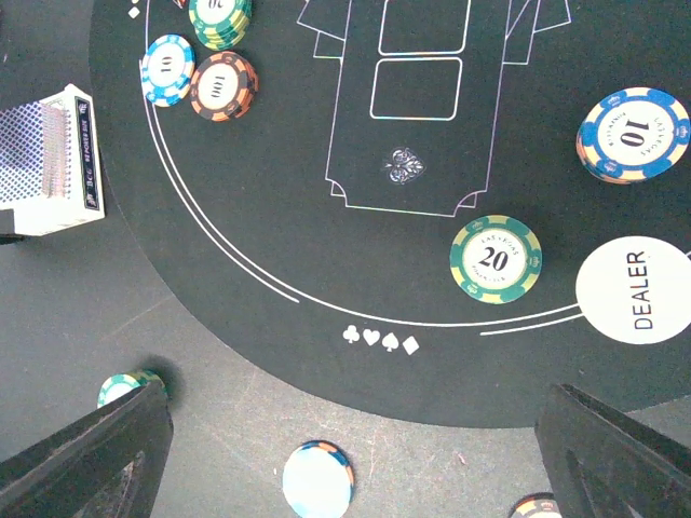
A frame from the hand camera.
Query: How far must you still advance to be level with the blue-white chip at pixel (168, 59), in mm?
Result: 226mm
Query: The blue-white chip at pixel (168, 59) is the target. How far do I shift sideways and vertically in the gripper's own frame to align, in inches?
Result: Left 4.6in, up 2.8in
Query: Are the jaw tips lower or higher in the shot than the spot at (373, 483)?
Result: Higher
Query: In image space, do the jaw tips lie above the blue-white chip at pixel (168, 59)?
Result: No
